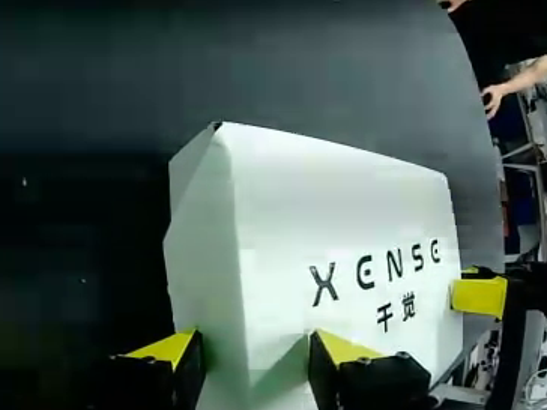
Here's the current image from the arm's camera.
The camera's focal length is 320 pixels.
The distance of the box at x=271, y=256 from the surface at x=272, y=274 is about 0.6 cm.
Relative to the camera, the surface at x=235, y=33 sits at a depth of 16.4 cm.
From the viewpoint of this photo, the box at x=271, y=256 is 10.1 cm away.
The camera sees the surface at x=158, y=308 at a depth of 11.8 cm.
Of the surface at x=486, y=322 and the surface at x=42, y=87, nearest the camera position is the surface at x=42, y=87.
In this photo, of the surface at x=272, y=274 and the surface at x=519, y=227, the one closer to the camera is the surface at x=272, y=274.
The scene depth at the surface at x=233, y=144 is 10.0 cm.
